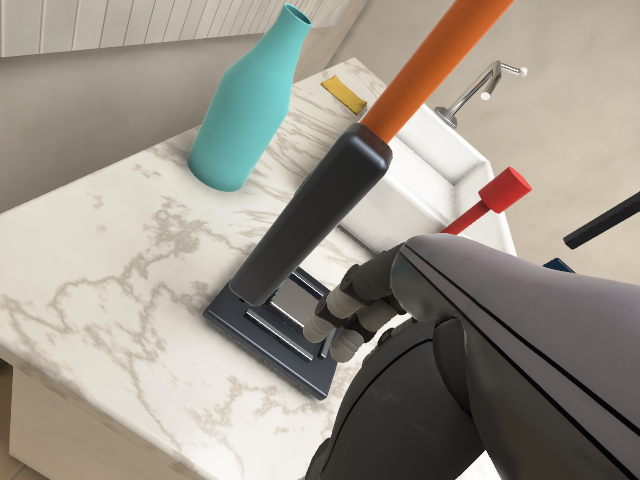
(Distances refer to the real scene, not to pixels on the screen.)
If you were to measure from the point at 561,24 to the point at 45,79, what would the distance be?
2359 millimetres

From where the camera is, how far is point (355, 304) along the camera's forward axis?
0.167 meters

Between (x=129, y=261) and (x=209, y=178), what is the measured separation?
0.170 meters

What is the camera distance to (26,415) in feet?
1.963

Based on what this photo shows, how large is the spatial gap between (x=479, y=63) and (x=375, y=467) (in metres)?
2.452

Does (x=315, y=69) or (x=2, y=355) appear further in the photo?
(x=315, y=69)

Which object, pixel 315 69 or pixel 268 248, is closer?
pixel 268 248

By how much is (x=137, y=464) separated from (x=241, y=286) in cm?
48.4

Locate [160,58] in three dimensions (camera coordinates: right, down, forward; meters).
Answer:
(-0.346, -0.394, 0.742)

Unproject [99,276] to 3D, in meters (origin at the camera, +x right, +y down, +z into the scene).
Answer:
(-0.211, 0.035, 0.326)

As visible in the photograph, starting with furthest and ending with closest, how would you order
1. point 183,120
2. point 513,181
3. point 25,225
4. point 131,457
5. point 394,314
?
point 183,120, point 131,457, point 513,181, point 25,225, point 394,314

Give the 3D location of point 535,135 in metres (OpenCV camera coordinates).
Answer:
(1.361, -0.660, 2.157)

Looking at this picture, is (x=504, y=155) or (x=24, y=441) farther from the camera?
(x=504, y=155)

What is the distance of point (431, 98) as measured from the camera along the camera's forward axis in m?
2.223

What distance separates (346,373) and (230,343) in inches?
6.01

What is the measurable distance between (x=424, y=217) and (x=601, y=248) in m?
2.596

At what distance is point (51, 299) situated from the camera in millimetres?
292

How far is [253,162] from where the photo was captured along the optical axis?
0.479m

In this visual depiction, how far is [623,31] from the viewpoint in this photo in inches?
70.39

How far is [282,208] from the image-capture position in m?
0.551

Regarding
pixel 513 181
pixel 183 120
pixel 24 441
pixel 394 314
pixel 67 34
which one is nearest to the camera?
pixel 394 314

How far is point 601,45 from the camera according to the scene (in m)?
1.842

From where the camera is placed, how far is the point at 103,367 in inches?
11.19
